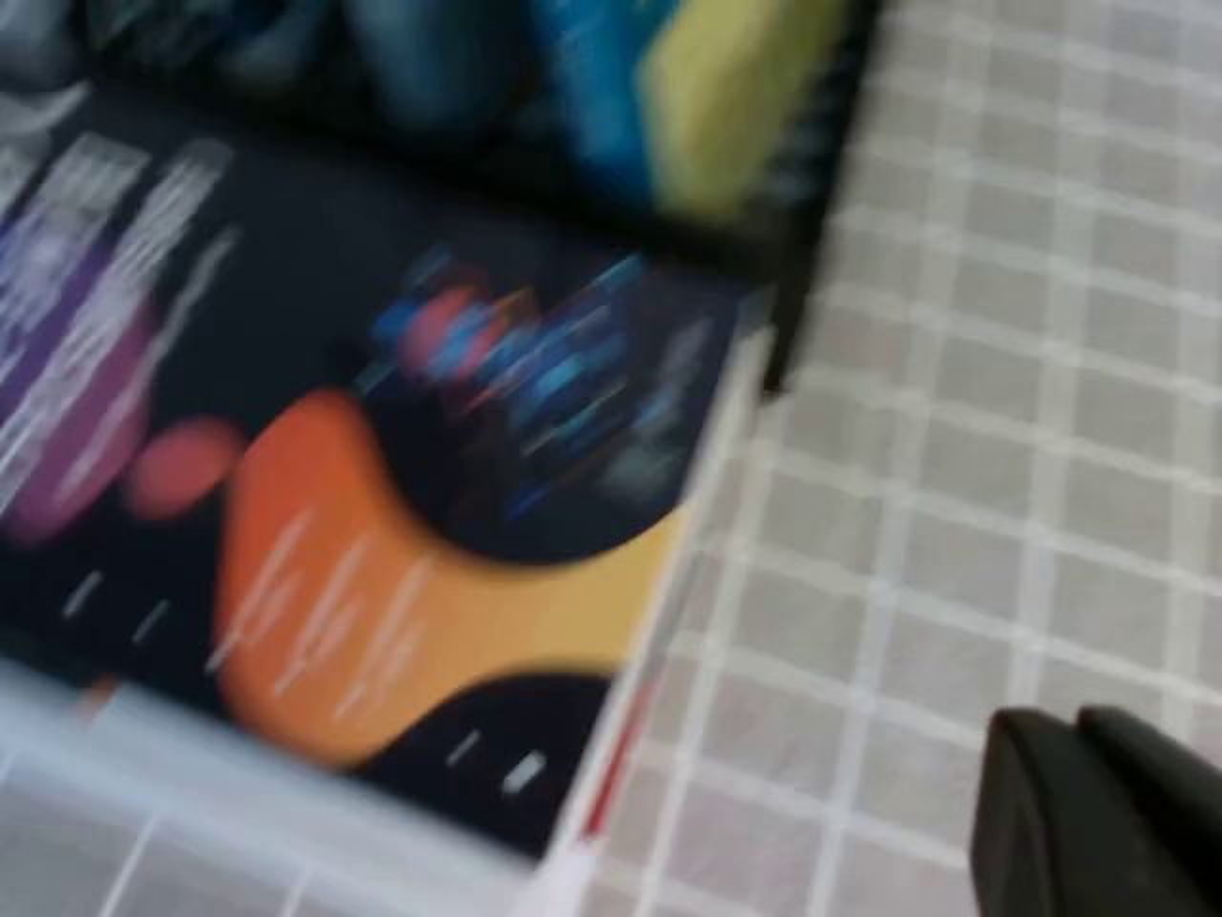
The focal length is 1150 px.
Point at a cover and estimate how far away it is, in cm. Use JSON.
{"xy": [350, 428], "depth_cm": 30.4}
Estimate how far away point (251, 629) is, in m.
0.28
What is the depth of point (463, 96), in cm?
42.8
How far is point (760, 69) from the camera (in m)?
0.43
